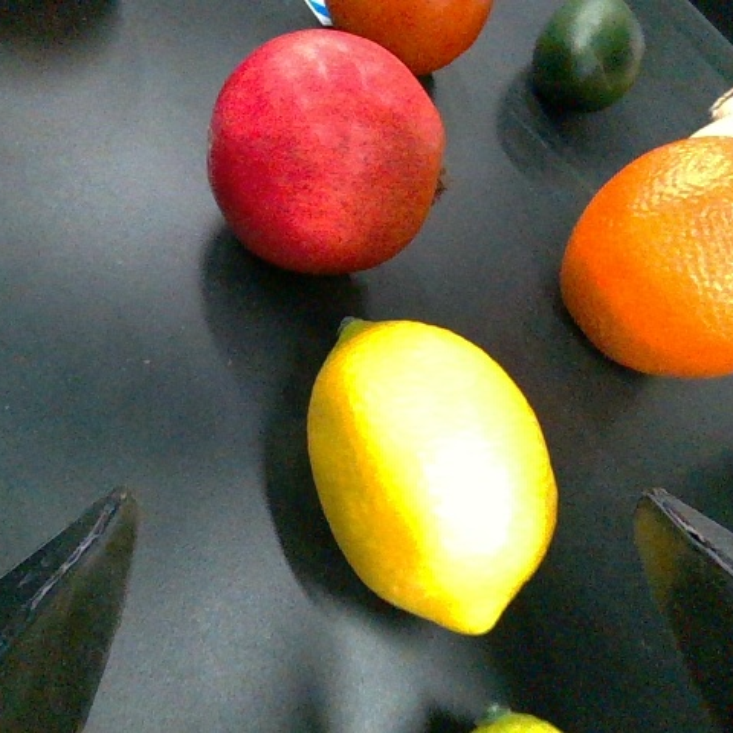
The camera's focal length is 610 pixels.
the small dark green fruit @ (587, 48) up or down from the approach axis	up
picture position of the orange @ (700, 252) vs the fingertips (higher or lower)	higher
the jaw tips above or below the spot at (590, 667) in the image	above
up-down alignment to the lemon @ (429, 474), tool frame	0.020 m down
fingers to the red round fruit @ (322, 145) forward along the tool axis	0.100 m
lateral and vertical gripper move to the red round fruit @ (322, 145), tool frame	0.011 m to the left; 0.041 m up
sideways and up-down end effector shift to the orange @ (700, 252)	0.117 m to the right; 0.003 m up
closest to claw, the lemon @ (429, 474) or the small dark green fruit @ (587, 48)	the lemon
